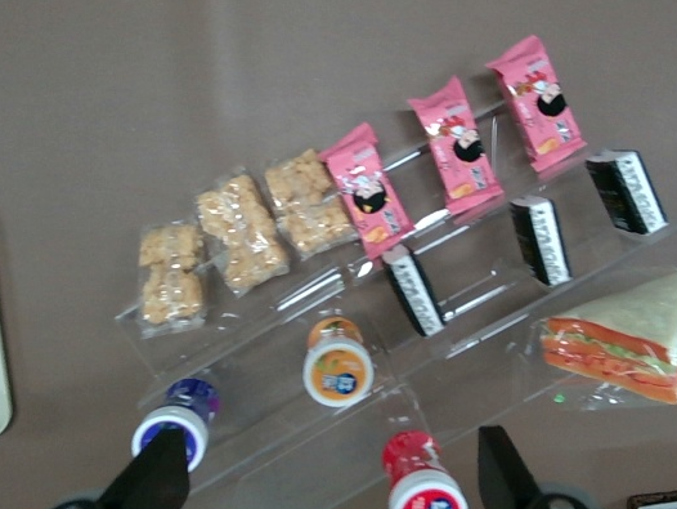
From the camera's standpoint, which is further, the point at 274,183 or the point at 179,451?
the point at 274,183

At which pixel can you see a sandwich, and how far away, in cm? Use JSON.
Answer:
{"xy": [628, 338], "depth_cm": 34.3}

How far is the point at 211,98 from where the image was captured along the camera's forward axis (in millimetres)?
533

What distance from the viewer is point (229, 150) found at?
1.771 ft

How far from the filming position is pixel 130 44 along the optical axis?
524 mm

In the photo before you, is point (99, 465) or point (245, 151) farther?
point (99, 465)

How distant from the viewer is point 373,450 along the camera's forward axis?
0.433 m

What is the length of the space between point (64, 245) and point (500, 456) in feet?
1.810

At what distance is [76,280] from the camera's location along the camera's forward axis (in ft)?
1.823

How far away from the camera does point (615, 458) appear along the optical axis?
0.598 m

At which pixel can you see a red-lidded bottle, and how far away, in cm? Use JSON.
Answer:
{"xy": [425, 501], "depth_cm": 34.8}

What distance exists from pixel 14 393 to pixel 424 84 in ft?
1.865

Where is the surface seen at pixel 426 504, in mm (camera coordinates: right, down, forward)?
(63, 179, 349)

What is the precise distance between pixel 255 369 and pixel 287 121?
27.8 cm

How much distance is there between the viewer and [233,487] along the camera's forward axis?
0.435 metres

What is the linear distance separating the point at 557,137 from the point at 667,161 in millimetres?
170

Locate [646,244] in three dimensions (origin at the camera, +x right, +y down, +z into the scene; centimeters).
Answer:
(27.8, -0.9, 42.9)

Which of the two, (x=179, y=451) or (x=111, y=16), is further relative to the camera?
(x=111, y=16)

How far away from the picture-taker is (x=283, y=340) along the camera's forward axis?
0.568 m
